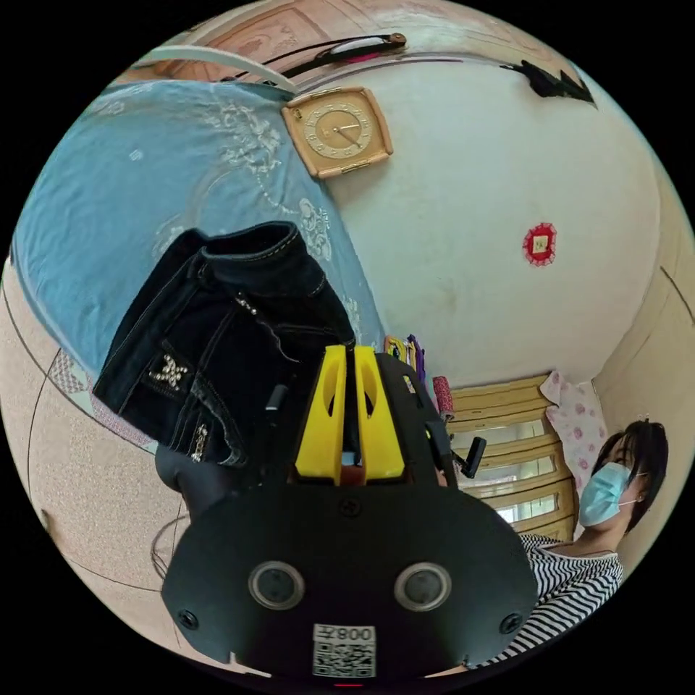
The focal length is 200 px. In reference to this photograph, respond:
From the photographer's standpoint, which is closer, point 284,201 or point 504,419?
point 284,201

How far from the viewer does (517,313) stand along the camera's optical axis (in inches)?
59.83

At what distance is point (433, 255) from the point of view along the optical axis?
52.03 inches

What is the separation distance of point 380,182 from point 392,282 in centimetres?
75.6

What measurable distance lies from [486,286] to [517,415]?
1716 mm

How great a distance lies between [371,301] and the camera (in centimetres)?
157.4

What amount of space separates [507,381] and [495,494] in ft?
4.917

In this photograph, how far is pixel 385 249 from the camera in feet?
4.413

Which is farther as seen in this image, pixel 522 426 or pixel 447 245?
pixel 522 426

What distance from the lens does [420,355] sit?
5.418ft

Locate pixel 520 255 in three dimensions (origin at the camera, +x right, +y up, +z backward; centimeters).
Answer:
(131.6, 75.5, -112.6)

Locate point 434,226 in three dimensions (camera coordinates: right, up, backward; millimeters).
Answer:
(569, 864, -1154)

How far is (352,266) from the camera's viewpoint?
1250mm

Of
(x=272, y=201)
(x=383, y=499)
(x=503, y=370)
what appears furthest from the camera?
(x=503, y=370)

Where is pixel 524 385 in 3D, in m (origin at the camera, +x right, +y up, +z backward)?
(2.344, -0.419, -2.118)

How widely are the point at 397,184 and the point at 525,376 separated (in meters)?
2.819

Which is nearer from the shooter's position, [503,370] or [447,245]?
[447,245]

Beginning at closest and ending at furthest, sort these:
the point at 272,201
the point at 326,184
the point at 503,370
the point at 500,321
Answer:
the point at 272,201
the point at 326,184
the point at 500,321
the point at 503,370

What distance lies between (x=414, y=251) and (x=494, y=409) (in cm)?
216.6

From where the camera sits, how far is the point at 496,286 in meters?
1.385

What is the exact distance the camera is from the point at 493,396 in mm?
2274

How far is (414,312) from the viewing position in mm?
1742

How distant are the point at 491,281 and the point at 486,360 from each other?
1.103 metres
